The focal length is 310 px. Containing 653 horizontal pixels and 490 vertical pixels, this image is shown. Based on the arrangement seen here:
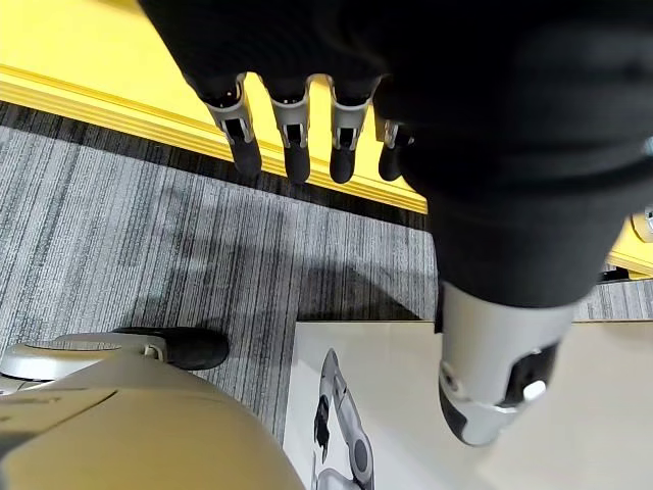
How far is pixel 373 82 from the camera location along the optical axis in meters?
0.084

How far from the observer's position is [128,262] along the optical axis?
50.4 cm

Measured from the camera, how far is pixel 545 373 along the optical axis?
0.073 m

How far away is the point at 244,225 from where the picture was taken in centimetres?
58.7

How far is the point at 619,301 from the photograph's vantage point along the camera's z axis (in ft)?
3.196

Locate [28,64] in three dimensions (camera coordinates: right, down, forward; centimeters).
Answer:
(-34.1, -20.7, 32.9)

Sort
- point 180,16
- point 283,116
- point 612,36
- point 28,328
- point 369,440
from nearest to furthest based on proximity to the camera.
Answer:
point 612,36
point 180,16
point 283,116
point 369,440
point 28,328

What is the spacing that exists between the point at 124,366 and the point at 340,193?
21.67 inches

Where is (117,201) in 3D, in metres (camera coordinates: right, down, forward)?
(-0.371, -0.086, 0.519)

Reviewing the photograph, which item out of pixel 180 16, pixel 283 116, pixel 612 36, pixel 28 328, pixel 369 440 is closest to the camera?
pixel 612 36

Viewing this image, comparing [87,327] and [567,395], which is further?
[87,327]

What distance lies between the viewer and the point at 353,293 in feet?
2.081

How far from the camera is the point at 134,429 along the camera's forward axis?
0.092 meters

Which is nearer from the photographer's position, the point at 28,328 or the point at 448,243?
the point at 448,243

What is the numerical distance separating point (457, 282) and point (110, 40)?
497 millimetres

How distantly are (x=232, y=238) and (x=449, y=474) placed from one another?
0.490 metres

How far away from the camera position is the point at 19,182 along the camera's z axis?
470mm

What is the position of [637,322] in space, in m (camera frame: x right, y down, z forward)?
(0.127, 0.029, 0.128)

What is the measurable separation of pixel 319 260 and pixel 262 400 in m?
0.275

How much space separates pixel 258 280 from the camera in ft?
1.880

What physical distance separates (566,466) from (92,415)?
0.196 metres

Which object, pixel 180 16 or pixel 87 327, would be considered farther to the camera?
pixel 87 327

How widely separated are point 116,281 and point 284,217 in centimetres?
30.2
